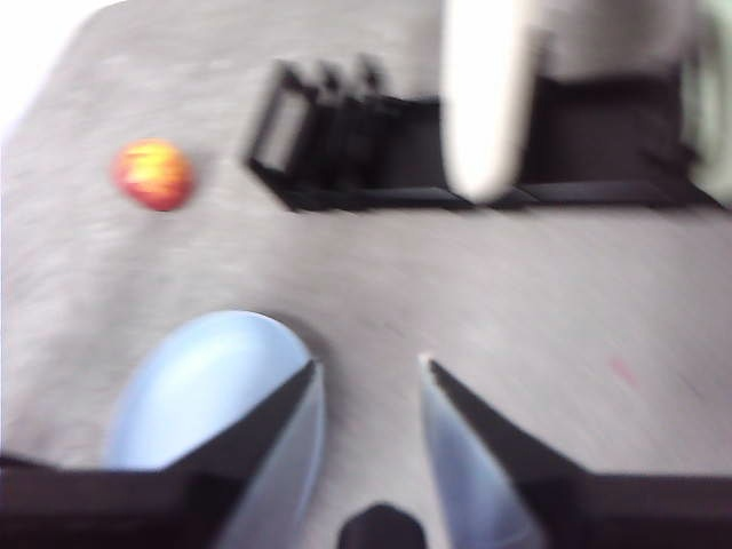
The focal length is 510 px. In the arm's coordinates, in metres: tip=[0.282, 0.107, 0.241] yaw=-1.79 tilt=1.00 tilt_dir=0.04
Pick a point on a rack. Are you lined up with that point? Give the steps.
Rack: pixel (378, 150)
Where the gripper would land, going straight down: (510, 511)
Gap right in the image ≈ -0.074 m
Gap up in the image ≈ 0.308 m
Image right, in the arm's axes = (cos(yaw), sin(yaw)) = (cos(-1.79), sin(-1.79)) = (-0.217, -0.976)
Image up, in the arm's axes = (-sin(yaw), cos(yaw)) = (0.976, -0.217)
Move = gap right * image right + gap up * image up = -0.074 * (-0.217, -0.976) + 0.308 * (0.976, -0.217) = (0.317, 0.005) m
New position = tip + move = (0.282, 0.107) + (0.317, 0.005) = (0.599, 0.112) m
Length of the move = sqrt(0.317^2 + 0.005^2) = 0.317 m
Lined up (within 0.02 m)? 0.317 >= 0.02, so no
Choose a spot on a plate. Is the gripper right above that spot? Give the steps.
Plate: pixel (207, 383)
Where the gripper would land, going straight down: (510, 511)
Gap right in the image ≈ -0.245 m
Gap up in the image ≈ 0.114 m
Image right, in the arm's axes = (cos(yaw), sin(yaw)) = (cos(-1.79), sin(-1.79)) = (-0.217, -0.976)
Image up, in the arm's axes = (-sin(yaw), cos(yaw)) = (0.976, -0.217)
Move = gap right * image right + gap up * image up = -0.245 * (-0.217, -0.976) + 0.114 * (0.976, -0.217) = (0.164, 0.214) m
New position = tip + move = (0.282, 0.107) + (0.164, 0.214) = (0.446, 0.321) m
Length of the move = sqrt(0.164^2 + 0.214^2) = 0.270 m
Lined up (within 0.02 m)? 0.270 >= 0.02, so no
